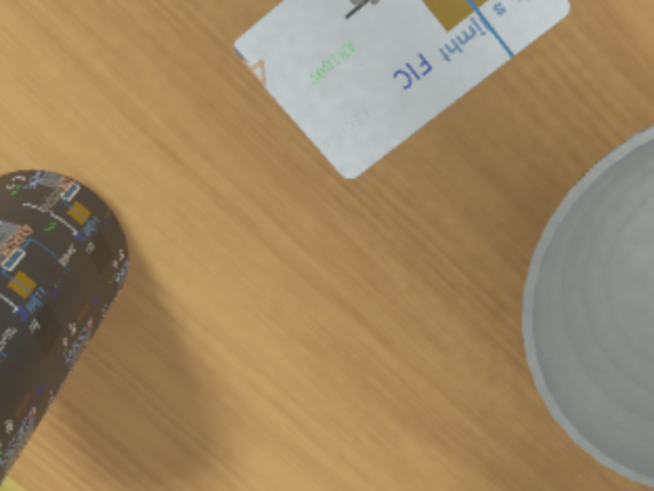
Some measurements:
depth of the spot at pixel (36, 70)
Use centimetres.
~38.5 cm
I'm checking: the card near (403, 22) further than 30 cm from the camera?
Yes
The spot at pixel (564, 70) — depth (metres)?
~0.366 m
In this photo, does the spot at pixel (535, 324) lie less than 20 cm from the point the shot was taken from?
No
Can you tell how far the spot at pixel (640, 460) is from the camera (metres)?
~0.384 m
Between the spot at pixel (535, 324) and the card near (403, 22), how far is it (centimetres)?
~9.7 cm
